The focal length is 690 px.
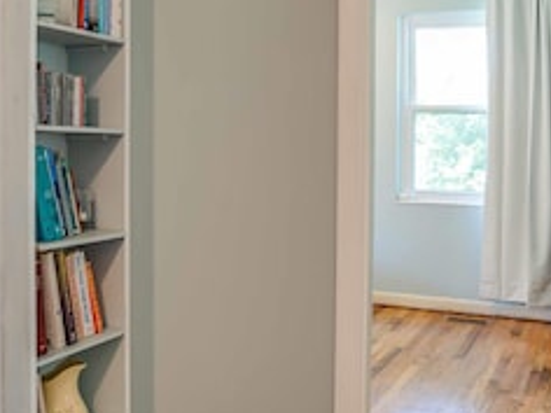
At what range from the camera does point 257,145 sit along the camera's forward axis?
1999 mm

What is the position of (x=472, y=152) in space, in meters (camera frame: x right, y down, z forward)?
(1.40, -0.39, 4.82)

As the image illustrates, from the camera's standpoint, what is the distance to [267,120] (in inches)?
77.9

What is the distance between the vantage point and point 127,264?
1874mm

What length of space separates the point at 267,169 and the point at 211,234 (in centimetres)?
27

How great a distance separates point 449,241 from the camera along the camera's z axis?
488cm

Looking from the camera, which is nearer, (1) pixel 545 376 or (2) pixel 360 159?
(2) pixel 360 159

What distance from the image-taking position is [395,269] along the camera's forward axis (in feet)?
16.6

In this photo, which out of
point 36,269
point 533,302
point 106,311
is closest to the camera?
point 36,269

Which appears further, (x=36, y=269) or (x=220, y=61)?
(x=220, y=61)

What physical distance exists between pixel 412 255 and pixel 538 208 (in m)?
0.96

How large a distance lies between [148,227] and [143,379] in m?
0.46

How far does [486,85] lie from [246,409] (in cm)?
324

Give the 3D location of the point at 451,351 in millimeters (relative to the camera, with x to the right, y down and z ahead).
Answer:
(1033, 829, 4079)

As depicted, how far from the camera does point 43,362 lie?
5.42 feet

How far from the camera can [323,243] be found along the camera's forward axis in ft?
6.38

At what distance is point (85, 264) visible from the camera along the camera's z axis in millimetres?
1806

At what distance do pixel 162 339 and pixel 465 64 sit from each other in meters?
3.40

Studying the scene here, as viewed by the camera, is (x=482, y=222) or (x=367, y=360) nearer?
(x=367, y=360)

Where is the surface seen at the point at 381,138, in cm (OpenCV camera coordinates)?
(78, -50, 495)

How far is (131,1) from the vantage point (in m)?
1.98

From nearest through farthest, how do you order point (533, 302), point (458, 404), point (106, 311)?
point (106, 311) → point (458, 404) → point (533, 302)

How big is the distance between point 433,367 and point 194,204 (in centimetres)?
221
